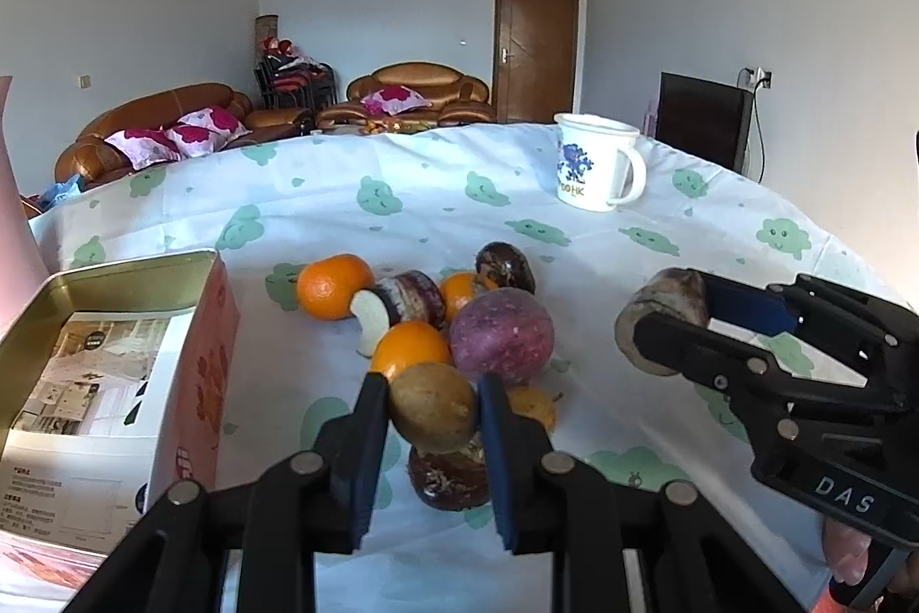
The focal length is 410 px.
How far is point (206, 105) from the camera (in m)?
2.729
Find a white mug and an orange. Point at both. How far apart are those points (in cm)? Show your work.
White mug: pixel (596, 156), depth ≈ 39.6 cm
Orange: pixel (327, 284), depth ≈ 23.1 cm
Gap in the image plane ≈ 26.8 cm
Depth gap = 39.6 - 23.1 = 16.5 cm
Total distance = √(gap in the image plane² + depth gap²) = √(26.8² + 16.5²) = 31.5 cm
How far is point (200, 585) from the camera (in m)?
0.047
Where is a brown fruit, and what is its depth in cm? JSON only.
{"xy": [431, 399], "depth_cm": 10.6}
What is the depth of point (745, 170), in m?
1.217
